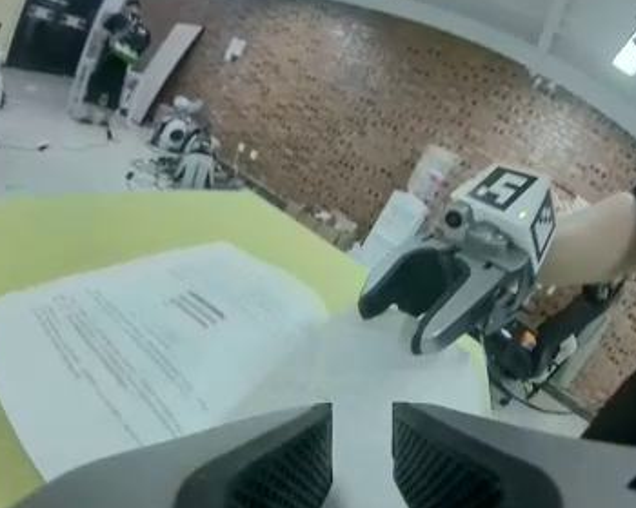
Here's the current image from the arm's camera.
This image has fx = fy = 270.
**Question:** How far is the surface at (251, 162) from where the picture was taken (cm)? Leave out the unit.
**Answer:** 334.8

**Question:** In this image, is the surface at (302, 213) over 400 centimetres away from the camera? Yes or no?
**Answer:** No

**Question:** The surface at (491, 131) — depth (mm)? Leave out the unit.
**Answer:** 2013

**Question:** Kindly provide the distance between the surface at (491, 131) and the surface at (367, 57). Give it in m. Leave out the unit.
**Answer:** 1.465

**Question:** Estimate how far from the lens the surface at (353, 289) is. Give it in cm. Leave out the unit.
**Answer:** 44.6

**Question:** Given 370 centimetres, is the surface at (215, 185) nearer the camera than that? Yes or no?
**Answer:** Yes

